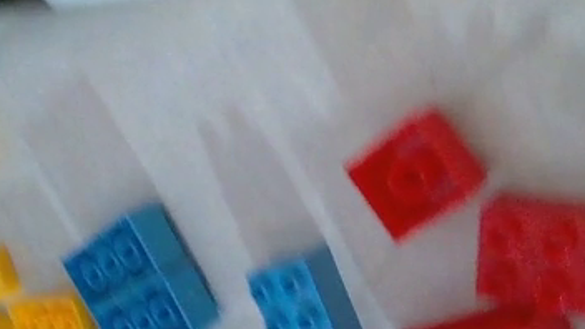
Suppose someone exchanges the positions of the blue brick at column 299, row 293 and the red lego at column 421, row 171; where would the red lego at column 421, row 171 sit relative to the blue brick at column 299, row 293 in the photo, left or right?
left

Gust hitting the red lego at column 421, row 171 on its centre-facing side: would it move left or right in the photo?
right

